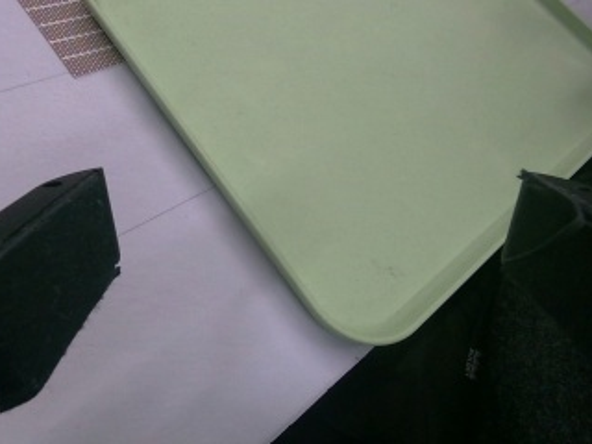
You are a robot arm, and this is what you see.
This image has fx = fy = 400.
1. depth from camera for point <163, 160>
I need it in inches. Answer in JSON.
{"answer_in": 7.7}
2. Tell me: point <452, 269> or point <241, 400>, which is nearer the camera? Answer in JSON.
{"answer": "point <241, 400>"}
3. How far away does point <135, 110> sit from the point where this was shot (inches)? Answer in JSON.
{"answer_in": 8.0}
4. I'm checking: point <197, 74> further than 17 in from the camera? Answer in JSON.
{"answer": false}
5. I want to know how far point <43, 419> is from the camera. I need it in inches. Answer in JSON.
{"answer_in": 5.4}
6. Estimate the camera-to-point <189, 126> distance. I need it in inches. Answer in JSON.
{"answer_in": 8.0}
